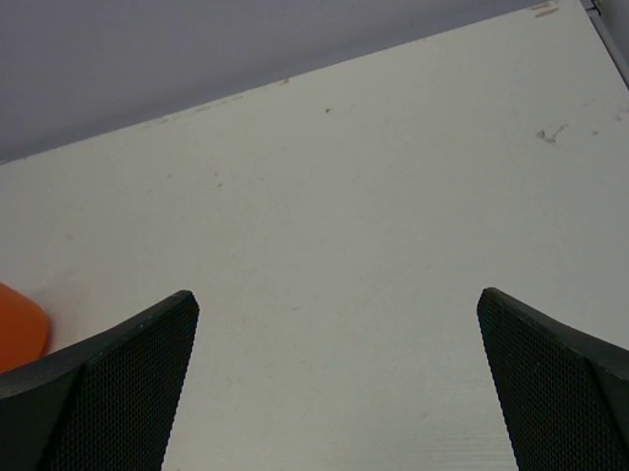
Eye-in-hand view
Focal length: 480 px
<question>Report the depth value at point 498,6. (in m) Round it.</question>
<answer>0.72 m</answer>
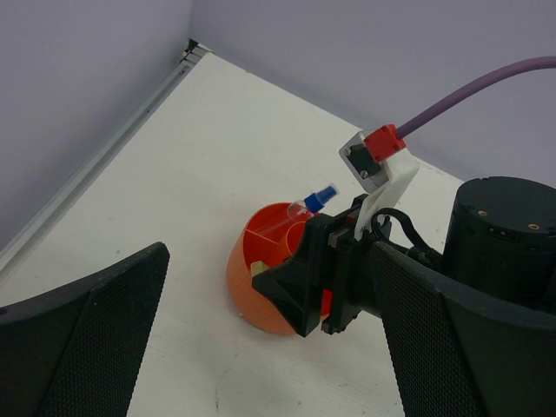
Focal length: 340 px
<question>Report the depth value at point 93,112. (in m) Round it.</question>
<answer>0.48 m</answer>
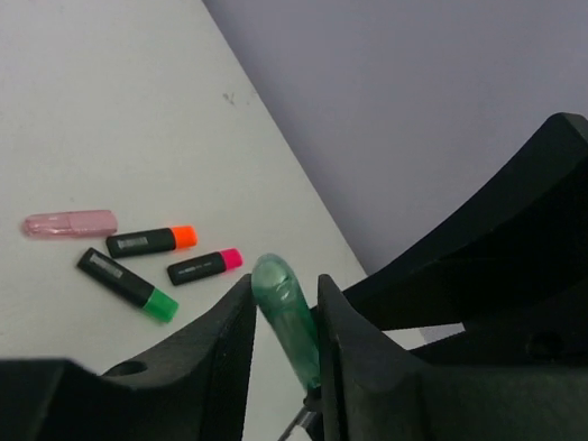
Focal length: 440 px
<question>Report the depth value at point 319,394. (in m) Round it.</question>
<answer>0.15 m</answer>
